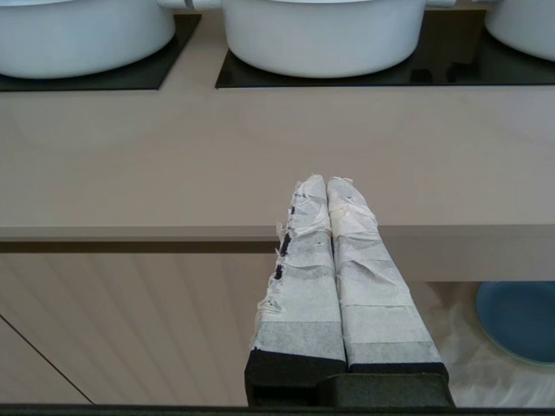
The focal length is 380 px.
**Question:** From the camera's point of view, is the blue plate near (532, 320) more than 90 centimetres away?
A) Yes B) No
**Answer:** B) No

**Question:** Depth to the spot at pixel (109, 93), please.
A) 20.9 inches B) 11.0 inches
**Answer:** A) 20.9 inches

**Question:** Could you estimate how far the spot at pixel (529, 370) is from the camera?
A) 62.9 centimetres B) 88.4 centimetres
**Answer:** A) 62.9 centimetres

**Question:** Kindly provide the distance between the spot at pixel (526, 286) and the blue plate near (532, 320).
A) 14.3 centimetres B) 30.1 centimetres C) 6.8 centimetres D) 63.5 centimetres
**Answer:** C) 6.8 centimetres

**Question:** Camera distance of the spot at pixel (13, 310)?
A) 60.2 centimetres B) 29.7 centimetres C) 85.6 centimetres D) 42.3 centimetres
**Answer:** D) 42.3 centimetres

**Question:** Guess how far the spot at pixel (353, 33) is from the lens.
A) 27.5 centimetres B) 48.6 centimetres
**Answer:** B) 48.6 centimetres

